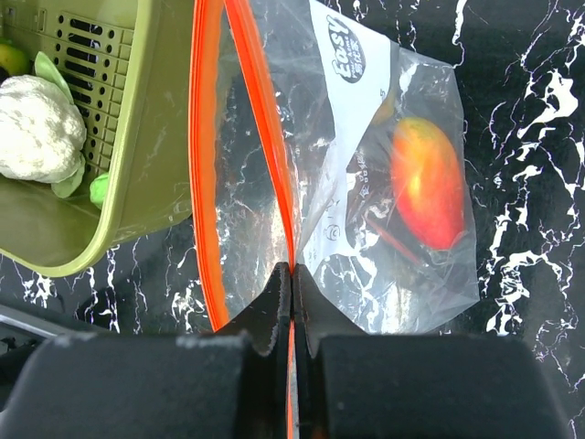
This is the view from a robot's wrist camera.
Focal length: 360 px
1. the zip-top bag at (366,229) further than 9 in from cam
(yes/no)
yes
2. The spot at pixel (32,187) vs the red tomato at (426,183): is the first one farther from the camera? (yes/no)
yes
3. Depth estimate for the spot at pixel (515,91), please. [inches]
12.0 in, roughly.
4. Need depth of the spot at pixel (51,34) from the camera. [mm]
Somewhere near 426 mm.
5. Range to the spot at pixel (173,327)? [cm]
The depth is 46.0 cm.
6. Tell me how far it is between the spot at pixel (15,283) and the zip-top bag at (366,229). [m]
It's about 0.542 m.
